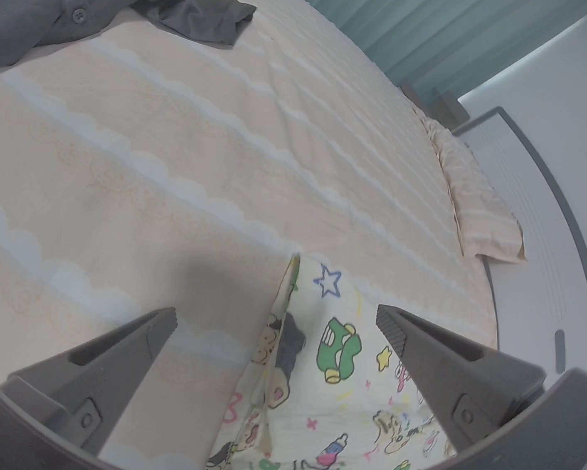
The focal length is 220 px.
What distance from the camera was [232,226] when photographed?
5.44 inches

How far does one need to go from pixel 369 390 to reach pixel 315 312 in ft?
0.294

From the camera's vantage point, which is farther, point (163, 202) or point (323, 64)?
point (323, 64)

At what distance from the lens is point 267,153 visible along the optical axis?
0.175 metres

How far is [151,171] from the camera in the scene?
4.35 inches

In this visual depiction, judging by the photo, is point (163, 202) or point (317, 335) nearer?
point (163, 202)

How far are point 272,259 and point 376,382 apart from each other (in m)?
0.142

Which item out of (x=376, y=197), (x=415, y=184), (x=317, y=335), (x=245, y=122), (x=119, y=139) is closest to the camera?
(x=119, y=139)

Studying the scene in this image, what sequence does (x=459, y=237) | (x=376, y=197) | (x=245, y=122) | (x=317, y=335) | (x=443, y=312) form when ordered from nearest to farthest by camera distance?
(x=317, y=335), (x=245, y=122), (x=376, y=197), (x=443, y=312), (x=459, y=237)

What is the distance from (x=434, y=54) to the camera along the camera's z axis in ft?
3.099

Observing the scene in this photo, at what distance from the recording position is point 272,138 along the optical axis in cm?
18.5

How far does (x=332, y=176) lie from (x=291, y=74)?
16.5 cm

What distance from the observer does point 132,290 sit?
0.301 ft

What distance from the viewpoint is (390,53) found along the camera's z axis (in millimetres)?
995

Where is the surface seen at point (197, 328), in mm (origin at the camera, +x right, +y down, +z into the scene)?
(-52, 53, 109)

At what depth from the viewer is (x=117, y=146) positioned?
0.098m

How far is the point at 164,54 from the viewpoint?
13.4 cm

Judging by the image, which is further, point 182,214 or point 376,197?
point 376,197

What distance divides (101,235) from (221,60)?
0.680ft

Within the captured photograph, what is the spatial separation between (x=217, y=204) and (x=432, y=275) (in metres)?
0.364

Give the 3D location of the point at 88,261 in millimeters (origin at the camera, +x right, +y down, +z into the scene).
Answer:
(-100, 17, 80)

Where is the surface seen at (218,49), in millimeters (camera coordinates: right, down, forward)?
(-81, -206, 179)

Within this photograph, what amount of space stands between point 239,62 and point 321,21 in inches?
28.61
